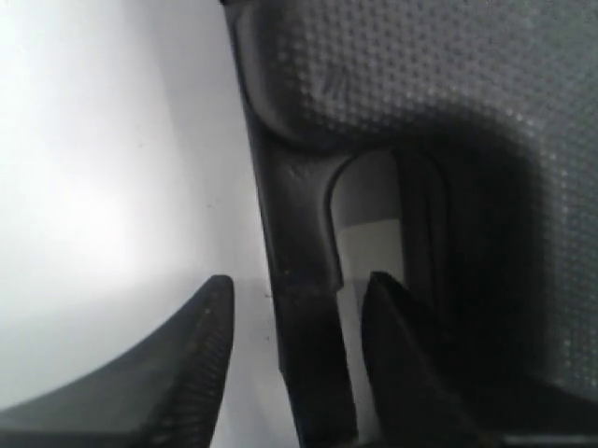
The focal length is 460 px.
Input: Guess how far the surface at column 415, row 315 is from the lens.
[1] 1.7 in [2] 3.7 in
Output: 2
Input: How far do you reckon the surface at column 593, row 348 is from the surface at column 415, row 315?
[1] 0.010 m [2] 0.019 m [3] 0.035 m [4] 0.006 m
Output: 3
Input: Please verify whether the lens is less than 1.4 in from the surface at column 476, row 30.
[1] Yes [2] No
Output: 2
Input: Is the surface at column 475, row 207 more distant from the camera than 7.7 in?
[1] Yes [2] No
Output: 2
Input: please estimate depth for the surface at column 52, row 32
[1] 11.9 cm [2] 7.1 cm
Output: 1
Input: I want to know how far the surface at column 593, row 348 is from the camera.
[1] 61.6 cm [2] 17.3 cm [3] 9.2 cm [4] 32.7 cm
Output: 3
